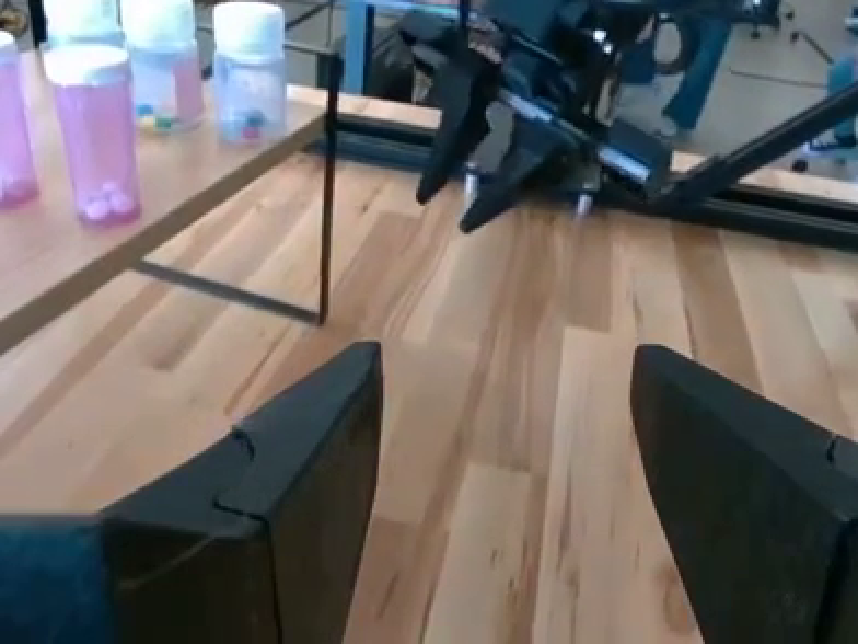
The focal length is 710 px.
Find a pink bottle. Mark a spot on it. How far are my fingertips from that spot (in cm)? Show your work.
Where the fingertips would meet: at (521, 379), depth: about 11.0 cm
Pink bottle: at (88, 66), depth: about 26.1 cm
Forward = object depth - fingertip depth = 26.1 - 11.0 = 15.1 cm
Right of the fingertips: about -14.6 cm
Down from the fingertips: about -8.9 cm
Total distance = sqrt(forward^2 + right^2 + down^2) = sqrt(15.1^2 + (-14.6)^2 + (-8.9)^2) = 22.8 cm
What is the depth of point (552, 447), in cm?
39.3
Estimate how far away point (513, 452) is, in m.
0.386
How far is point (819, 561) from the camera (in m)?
0.063
